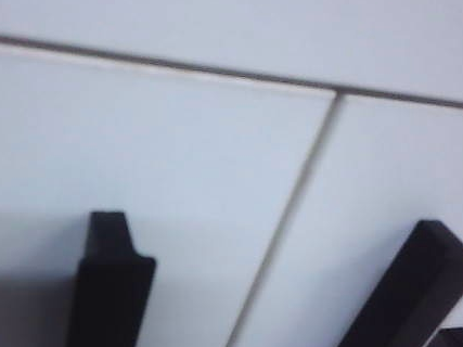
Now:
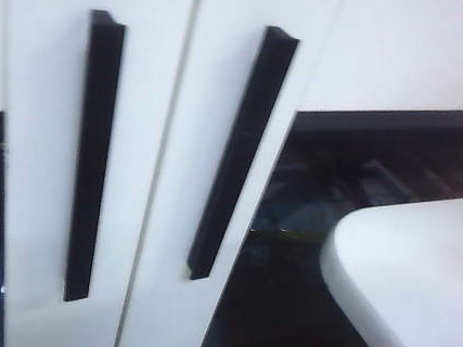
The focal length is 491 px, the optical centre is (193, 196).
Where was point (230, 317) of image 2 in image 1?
out of view
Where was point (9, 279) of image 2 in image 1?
out of view
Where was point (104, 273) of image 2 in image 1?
out of view
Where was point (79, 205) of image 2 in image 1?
out of view
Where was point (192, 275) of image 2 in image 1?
out of view
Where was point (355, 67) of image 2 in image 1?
out of view
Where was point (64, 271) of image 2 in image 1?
out of view
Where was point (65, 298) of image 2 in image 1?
out of view
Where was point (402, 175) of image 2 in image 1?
out of view
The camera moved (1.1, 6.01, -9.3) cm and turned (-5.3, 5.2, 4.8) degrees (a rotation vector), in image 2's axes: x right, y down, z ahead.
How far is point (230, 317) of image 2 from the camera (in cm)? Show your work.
Match in image 1: out of view, so can't triangulate
Depth ≈ 37.0 cm
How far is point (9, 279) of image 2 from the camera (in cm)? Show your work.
Match in image 1: out of view, so can't triangulate
Depth ≈ 25.2 cm
